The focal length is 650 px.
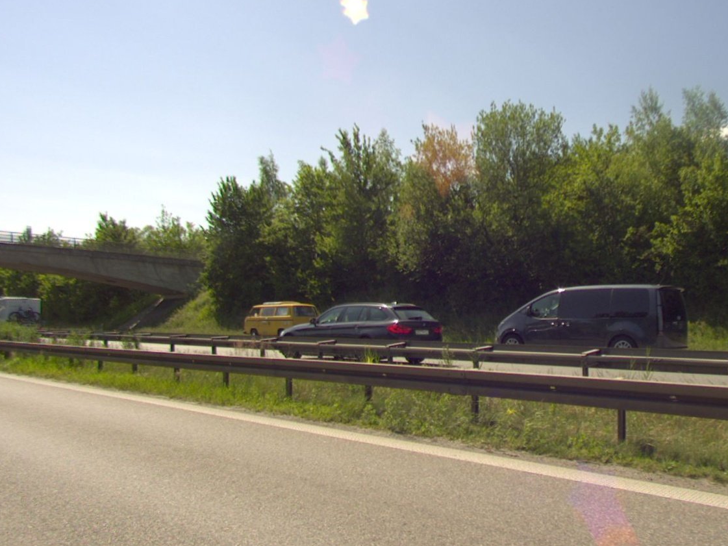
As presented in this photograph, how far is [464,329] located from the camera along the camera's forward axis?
13.1m

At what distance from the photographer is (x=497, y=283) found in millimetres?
37000

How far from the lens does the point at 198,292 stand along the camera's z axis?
7112cm

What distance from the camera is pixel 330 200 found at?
50.4 m

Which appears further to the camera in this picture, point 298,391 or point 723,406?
point 298,391

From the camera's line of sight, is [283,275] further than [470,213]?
Yes

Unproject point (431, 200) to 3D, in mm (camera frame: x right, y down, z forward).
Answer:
(3998, -4069, 37762)

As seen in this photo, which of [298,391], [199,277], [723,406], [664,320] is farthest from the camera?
[199,277]

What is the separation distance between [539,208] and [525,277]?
3.78 meters

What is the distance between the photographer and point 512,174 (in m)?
34.7

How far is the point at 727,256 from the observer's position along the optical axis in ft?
95.1

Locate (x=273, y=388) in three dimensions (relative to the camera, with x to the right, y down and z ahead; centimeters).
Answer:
(-161, 205, 1199)

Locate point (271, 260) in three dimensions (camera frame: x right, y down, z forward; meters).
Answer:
(-7.35, -1.02, 54.29)

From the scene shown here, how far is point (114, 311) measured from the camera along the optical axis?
77112mm

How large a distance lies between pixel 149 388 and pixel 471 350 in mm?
6148

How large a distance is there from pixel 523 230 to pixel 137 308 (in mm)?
56020

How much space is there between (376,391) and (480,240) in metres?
23.6

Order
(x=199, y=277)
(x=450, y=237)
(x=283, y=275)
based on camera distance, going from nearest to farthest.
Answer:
(x=450, y=237) < (x=283, y=275) < (x=199, y=277)

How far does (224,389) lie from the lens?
487 inches

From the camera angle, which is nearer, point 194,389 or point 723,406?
point 723,406

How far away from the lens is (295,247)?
52.8 meters

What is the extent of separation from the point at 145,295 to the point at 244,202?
67.9 ft

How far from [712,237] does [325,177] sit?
2901 cm
